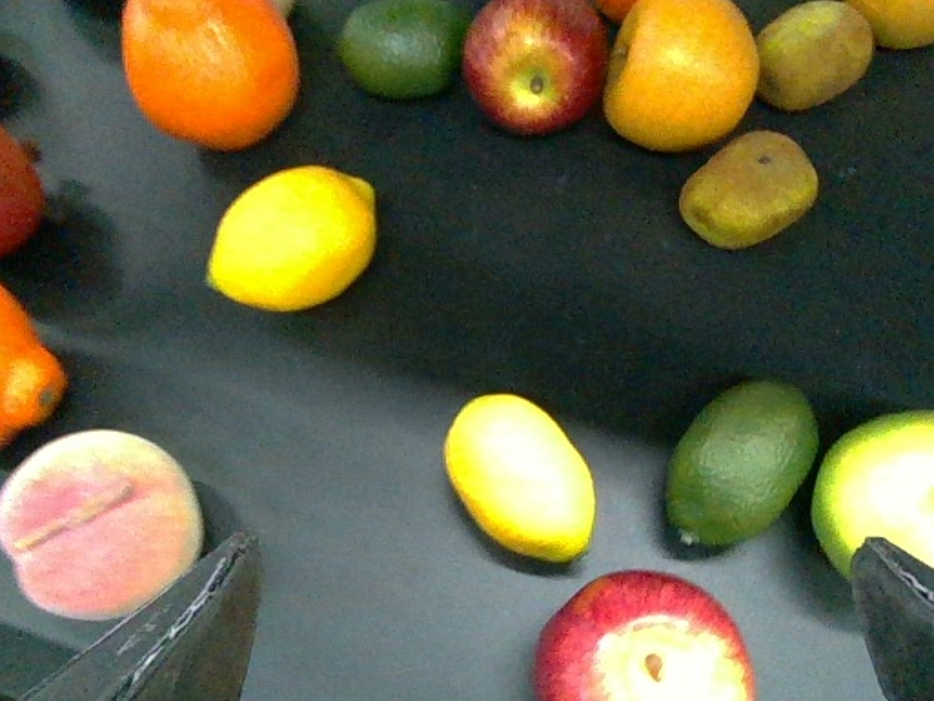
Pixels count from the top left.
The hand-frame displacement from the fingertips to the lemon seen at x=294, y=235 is 4.0 inches left, 1.4 inches down and 10.3 inches forward.
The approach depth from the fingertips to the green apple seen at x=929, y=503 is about 6.3 inches.
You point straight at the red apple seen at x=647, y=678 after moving 2.0 inches right and 6.1 inches down.
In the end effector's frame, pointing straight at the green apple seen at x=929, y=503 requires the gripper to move down.
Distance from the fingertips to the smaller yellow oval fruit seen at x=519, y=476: 8.5 inches.
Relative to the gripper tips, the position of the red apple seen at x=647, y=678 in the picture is lower.
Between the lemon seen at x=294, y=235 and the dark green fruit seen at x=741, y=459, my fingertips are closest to the dark green fruit.
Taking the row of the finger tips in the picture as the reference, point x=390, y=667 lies below it.
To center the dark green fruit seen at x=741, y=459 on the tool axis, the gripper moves 4.0 inches right and 4.4 inches down.
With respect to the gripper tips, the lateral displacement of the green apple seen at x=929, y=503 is 6.7 inches right.
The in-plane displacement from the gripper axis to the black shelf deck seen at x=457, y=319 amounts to 1.1 inches left and 3.5 inches down.
